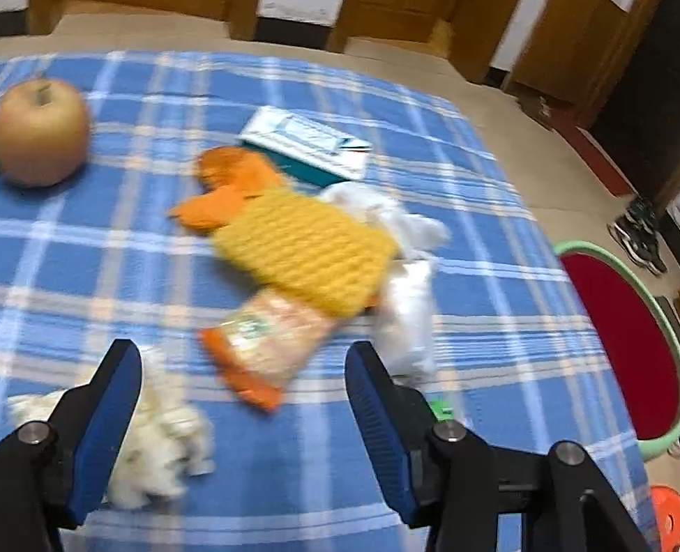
**From the viewpoint of this shot, is the box near column 310, row 143 under 6 in away?**
no

**Camera-wise, the spot at column 614, row 284 or the spot at column 451, row 249, which is closer?**
The nearer to the camera, of the spot at column 614, row 284 and the spot at column 451, row 249, is the spot at column 451, row 249.

**When you look at this photo, can you tell me which of the two, the spot at column 6, row 43 or the spot at column 307, row 214, is positioned farther away from the camera that took it?**
Of the spot at column 6, row 43 and the spot at column 307, row 214, the camera is farther from the spot at column 6, row 43.

**Which is nearer to the camera, would you say: the spot at column 213, row 392 or the spot at column 384, row 53?**
In the depth comparison of the spot at column 213, row 392 and the spot at column 384, row 53, the closer one is the spot at column 213, row 392.

**What's the as-the-crow-flies distance from the spot at column 307, row 214 to the box near column 310, row 143, in inches?**
A straight line from the spot at column 307, row 214 to the box near column 310, row 143 would be 4 in long.

**The spot at column 451, row 249 to the spot at column 213, row 392, how far, in inches?**
The spot at column 451, row 249 and the spot at column 213, row 392 sit about 8 in from each other.

**What depth does the camera see the spot at column 303, row 341 at, in inches?**
From the lens, the spot at column 303, row 341 is about 8 in away.

